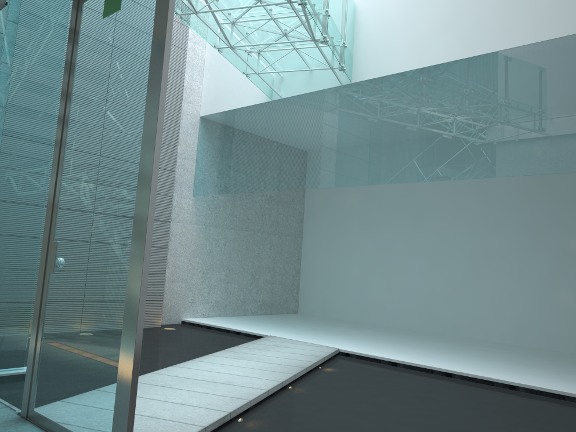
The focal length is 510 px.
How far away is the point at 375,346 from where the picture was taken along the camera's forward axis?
5268 mm

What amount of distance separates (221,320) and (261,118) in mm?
2640

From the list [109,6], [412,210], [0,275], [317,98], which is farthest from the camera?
[412,210]

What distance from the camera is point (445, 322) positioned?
21.9 ft

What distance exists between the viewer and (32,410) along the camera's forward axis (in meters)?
2.34

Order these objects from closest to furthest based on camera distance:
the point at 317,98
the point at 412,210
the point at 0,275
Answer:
the point at 0,275 → the point at 317,98 → the point at 412,210

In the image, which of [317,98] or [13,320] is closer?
[13,320]

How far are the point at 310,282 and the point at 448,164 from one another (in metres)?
4.18

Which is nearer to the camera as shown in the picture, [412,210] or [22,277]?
[22,277]

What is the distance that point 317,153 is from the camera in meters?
5.42

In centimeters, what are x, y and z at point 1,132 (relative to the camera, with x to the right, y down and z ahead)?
(-171, -50, 305)

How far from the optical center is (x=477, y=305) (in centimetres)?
643

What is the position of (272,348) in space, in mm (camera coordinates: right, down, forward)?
(-143, 1206, 4745)

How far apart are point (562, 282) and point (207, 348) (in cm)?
401

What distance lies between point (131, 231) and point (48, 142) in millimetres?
965

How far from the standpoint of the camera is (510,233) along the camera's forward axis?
626 centimetres

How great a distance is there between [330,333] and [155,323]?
2050 millimetres

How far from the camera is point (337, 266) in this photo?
7883mm

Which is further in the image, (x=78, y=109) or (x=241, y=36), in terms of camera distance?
(x=241, y=36)

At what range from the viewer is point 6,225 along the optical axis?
282 centimetres

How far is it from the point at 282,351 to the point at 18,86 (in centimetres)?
298

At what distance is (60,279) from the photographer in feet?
7.63

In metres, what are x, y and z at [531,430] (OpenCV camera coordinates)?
(1.35, 1.19, 2.90)
